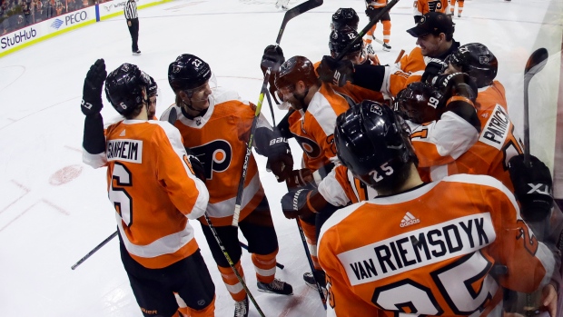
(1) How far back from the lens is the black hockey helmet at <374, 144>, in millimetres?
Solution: ~2369 mm
